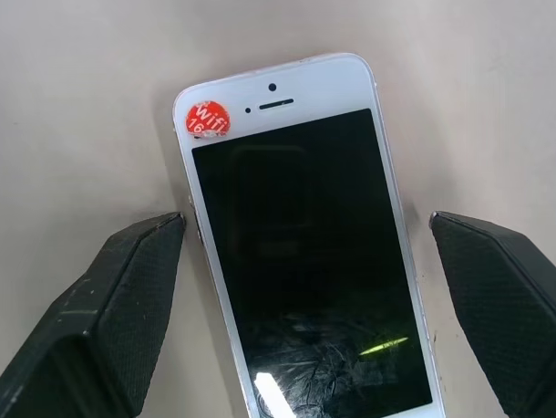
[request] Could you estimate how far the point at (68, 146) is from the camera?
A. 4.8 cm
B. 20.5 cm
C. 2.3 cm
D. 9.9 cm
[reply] D.
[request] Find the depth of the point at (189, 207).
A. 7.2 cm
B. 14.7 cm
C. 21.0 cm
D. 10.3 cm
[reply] D.
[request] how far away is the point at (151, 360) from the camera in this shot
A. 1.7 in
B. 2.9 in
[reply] B.
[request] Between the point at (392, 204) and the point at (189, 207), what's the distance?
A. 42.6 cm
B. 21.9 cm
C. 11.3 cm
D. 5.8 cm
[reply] D.
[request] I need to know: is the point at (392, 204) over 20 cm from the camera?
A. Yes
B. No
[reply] B.
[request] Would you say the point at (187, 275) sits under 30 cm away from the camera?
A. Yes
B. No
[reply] A.
